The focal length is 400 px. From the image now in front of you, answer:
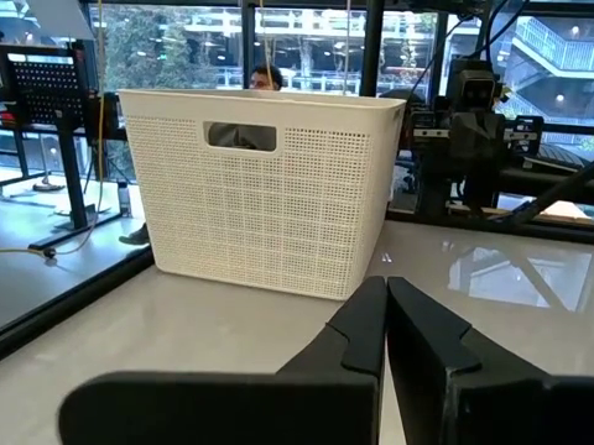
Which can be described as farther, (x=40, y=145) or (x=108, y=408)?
(x=40, y=145)

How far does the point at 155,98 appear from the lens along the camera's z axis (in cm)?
43.6

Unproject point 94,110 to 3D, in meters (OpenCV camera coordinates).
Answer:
(-1.069, -0.597, 2.247)

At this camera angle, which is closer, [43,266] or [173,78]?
[43,266]

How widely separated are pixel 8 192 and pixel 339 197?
4.26m

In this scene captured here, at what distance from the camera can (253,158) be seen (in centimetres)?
43.3

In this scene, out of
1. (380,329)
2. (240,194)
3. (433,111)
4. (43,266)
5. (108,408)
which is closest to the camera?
(108,408)

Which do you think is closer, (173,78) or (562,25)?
(562,25)

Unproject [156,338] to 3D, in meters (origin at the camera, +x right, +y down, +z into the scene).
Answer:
(-0.137, 0.115, 0.410)

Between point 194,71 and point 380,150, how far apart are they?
11.647ft

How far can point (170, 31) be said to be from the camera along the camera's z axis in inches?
139.32

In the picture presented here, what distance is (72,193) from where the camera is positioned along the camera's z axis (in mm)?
2973

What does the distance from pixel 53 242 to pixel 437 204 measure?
2774 millimetres

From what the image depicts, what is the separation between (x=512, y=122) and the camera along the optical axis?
21.07 inches

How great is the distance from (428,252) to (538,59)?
317.3cm

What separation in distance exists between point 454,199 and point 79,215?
9.762 feet

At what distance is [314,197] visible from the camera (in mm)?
428

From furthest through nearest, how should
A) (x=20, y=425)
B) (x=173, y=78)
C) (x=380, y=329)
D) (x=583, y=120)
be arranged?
1. (x=173, y=78)
2. (x=583, y=120)
3. (x=20, y=425)
4. (x=380, y=329)

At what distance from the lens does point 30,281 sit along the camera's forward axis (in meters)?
2.29

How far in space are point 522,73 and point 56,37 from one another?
3.77 metres

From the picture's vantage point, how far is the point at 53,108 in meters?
2.27

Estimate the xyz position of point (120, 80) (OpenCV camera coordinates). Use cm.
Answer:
(-155.1, -125.9, 372.5)

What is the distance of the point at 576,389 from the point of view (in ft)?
0.10
